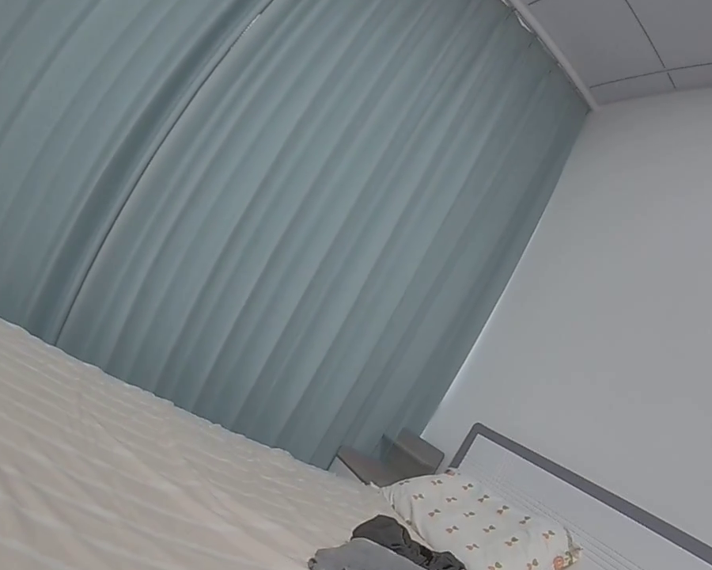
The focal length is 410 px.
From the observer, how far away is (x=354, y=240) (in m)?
1.75

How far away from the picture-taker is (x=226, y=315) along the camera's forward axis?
5.008 feet

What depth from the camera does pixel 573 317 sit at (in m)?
1.66

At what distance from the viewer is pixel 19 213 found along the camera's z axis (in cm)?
118.4

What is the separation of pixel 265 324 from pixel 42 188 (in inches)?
37.83

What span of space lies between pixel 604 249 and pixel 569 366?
1.927ft

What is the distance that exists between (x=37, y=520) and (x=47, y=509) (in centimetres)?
3.4

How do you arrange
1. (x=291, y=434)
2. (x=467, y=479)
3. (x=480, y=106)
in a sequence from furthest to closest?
(x=480, y=106) > (x=291, y=434) > (x=467, y=479)

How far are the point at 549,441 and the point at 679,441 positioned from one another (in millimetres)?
482

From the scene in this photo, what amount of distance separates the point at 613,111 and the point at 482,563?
8.207 ft

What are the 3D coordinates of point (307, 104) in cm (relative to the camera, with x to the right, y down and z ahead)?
(-18.5, -72.1, 162.4)

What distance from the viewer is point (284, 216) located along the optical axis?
5.282ft

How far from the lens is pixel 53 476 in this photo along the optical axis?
492 mm

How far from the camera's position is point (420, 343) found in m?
1.93

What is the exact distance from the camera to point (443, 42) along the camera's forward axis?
1.89 meters

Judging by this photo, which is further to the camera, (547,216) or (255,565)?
(547,216)

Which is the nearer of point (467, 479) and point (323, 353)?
point (467, 479)

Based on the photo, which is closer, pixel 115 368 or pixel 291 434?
pixel 115 368

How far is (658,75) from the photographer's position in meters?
1.88

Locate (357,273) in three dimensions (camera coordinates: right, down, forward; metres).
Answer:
(0.006, -0.050, 1.761)

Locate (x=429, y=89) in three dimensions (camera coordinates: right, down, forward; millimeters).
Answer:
(332, -909, 1868)

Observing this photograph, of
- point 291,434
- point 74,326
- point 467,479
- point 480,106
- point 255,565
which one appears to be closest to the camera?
point 255,565

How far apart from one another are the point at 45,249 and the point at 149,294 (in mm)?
406
